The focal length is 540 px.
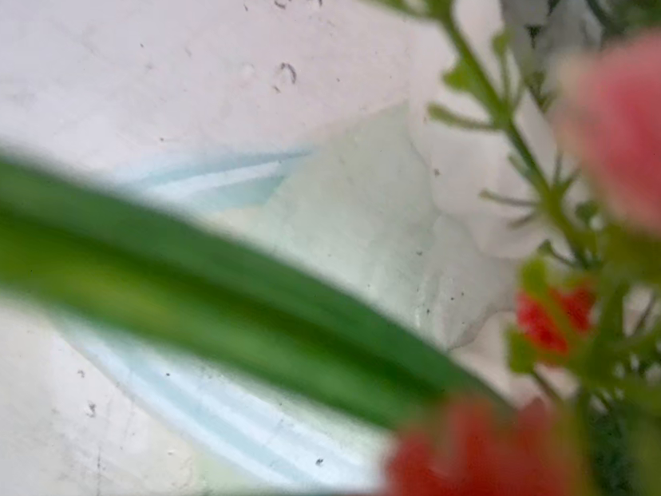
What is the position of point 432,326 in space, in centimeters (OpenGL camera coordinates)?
(3.0, -2.2, -15.6)

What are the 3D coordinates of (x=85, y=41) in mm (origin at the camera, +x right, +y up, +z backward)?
(-60, 49, -170)

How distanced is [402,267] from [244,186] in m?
0.048

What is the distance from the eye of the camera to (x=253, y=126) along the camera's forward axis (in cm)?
16.4

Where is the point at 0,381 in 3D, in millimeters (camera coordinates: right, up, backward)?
(-83, -35, -170)

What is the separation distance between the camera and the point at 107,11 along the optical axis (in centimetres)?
17.0

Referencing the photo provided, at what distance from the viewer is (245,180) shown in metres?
0.164

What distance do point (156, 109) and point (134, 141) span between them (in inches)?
0.40

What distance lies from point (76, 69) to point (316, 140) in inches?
2.46

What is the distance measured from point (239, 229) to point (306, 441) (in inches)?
2.33

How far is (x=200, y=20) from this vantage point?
0.548 feet

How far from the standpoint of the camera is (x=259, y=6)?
0.542 feet

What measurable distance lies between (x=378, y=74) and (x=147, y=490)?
0.417 feet

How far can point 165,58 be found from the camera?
16.8 centimetres

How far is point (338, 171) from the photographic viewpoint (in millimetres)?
161

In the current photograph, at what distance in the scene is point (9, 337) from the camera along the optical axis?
0.558 ft

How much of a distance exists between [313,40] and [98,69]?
56 mm

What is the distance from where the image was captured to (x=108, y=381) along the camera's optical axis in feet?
0.547
